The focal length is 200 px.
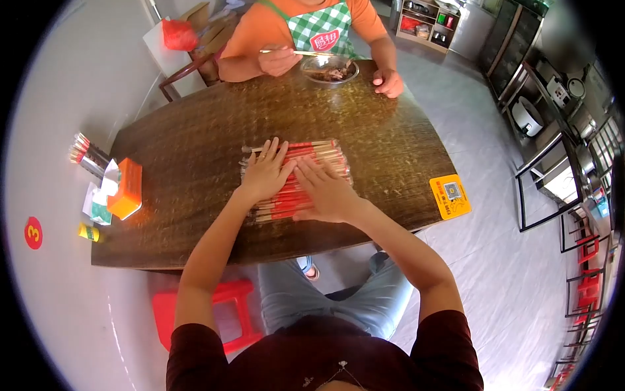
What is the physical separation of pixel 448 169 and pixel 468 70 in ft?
8.72

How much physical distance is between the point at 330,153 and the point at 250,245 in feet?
0.83

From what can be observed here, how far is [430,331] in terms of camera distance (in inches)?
8.26

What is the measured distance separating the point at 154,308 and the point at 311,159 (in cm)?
85.0

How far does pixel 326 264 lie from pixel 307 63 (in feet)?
3.12

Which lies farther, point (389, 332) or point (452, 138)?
point (452, 138)

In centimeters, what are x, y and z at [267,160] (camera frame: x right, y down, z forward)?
(-9.4, -7.2, 40.8)

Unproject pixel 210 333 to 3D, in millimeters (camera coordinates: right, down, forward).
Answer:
(-148, 199, 215)

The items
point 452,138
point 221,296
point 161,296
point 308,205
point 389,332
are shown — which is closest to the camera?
point 308,205

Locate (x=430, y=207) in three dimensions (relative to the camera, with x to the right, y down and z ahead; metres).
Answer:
(0.249, 0.026, 0.378)

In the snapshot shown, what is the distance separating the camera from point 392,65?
0.51 meters

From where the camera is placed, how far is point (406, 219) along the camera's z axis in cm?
36.3

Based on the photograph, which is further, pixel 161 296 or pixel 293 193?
pixel 161 296

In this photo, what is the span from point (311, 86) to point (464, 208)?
0.53 m

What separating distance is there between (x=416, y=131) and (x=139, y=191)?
31.03 inches

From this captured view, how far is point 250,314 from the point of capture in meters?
0.81

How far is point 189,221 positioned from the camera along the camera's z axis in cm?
39.5

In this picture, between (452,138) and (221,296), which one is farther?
(452,138)

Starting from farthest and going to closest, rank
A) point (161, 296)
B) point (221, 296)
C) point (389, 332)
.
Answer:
point (221, 296) > point (161, 296) > point (389, 332)

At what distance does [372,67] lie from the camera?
574mm

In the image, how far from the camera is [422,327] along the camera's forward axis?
0.735ft

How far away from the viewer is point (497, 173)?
1.09 meters

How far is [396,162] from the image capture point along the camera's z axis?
428 mm
